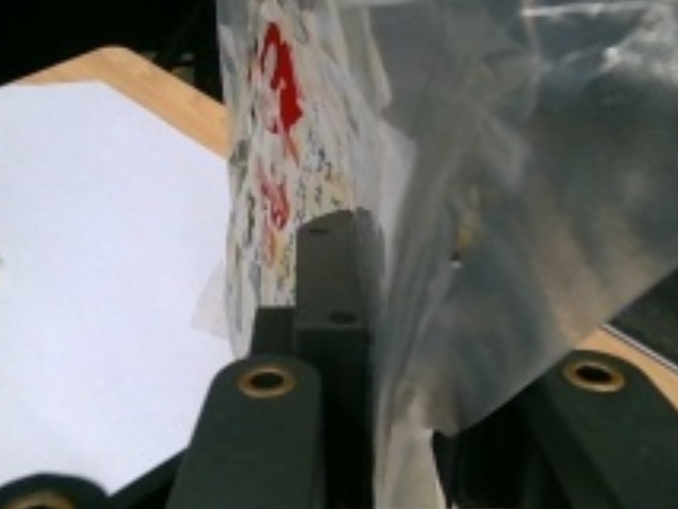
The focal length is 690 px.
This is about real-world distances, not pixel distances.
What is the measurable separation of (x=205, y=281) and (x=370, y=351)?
16.90 inches

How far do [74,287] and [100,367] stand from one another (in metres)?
0.074

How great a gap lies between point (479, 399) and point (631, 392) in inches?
0.61

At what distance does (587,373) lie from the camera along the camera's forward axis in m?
0.077

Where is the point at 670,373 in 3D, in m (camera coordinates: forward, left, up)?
(0.504, -0.237, -0.085)

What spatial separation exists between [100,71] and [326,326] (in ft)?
2.307

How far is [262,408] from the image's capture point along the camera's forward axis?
70 mm

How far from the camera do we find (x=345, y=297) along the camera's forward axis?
0.087 m

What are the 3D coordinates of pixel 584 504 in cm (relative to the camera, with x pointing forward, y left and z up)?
(6.2, -2.2, -2.2)

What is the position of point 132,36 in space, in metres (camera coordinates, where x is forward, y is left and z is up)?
(1.580, 0.483, 0.509)

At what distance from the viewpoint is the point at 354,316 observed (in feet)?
0.274

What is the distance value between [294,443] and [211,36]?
174.7cm

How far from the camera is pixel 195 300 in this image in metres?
0.486

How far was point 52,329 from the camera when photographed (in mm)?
458

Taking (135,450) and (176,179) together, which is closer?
(135,450)

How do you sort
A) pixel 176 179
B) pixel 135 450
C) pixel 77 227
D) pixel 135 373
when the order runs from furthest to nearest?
pixel 176 179
pixel 77 227
pixel 135 373
pixel 135 450

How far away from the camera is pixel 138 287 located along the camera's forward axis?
490 mm

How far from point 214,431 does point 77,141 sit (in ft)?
1.938

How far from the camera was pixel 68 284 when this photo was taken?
1.598 ft

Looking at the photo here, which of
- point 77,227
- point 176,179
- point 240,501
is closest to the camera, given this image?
point 240,501

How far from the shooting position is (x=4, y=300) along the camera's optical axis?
1.544 feet

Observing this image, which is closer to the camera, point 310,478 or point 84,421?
point 310,478
